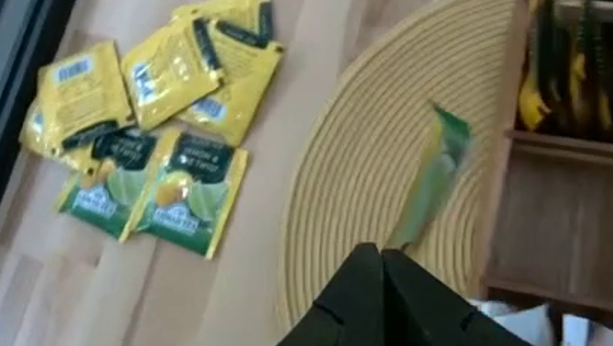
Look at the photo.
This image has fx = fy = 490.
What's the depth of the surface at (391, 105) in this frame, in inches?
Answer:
Roughly 12.4in from the viewpoint.
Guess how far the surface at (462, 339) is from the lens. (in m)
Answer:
Its depth is about 0.064m.
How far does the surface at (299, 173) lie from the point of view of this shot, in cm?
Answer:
The depth is 32.0cm.
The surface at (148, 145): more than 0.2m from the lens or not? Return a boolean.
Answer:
True
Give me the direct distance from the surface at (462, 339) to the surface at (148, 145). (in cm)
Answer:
I'd say 32.2cm.
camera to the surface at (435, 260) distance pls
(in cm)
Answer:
29.2cm or so.
